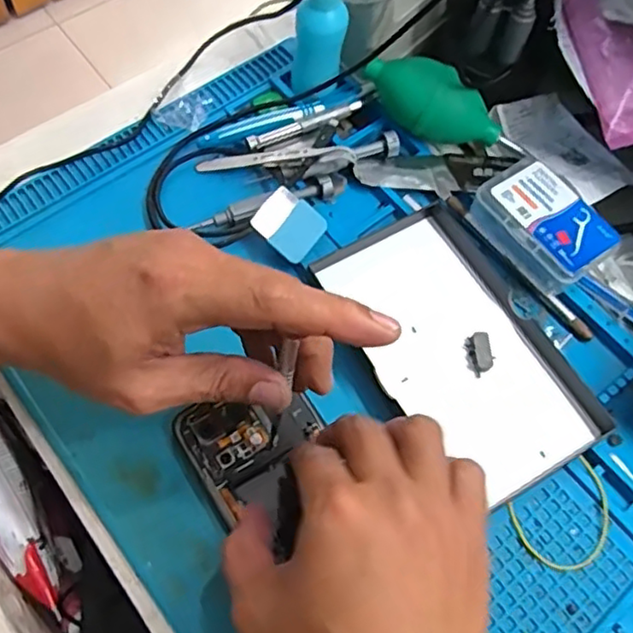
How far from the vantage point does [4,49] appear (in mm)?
1443

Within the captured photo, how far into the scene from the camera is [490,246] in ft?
1.420

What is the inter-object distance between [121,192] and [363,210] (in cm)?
17.1

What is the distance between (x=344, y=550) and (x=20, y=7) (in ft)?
5.462

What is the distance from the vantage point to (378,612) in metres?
0.228

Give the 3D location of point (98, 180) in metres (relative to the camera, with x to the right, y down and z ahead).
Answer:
(-0.152, -0.095, 0.431)

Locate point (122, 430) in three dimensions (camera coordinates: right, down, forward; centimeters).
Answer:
(-11.4, 6.6, 36.6)

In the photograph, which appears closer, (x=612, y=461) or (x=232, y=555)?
(x=232, y=555)

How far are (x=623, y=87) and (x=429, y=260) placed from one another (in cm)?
15.4

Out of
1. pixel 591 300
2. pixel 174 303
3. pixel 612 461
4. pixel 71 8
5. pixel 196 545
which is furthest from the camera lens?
pixel 71 8

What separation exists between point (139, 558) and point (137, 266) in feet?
0.563

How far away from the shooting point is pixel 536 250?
1.307 ft

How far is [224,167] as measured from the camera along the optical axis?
0.438 meters

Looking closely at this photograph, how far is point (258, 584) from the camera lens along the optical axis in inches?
10.38

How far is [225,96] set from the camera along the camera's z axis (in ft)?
1.546

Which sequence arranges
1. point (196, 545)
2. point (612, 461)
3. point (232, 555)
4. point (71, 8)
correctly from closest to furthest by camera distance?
point (232, 555) → point (196, 545) → point (612, 461) → point (71, 8)

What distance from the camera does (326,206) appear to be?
433 millimetres

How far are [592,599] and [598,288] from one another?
0.617 ft

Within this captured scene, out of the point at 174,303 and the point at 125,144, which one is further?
the point at 125,144

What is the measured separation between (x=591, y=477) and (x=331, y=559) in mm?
211

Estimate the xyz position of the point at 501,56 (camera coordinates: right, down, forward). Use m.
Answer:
(0.125, -0.176, 0.431)

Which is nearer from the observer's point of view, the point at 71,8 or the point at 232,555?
the point at 232,555

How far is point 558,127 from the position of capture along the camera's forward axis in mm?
466
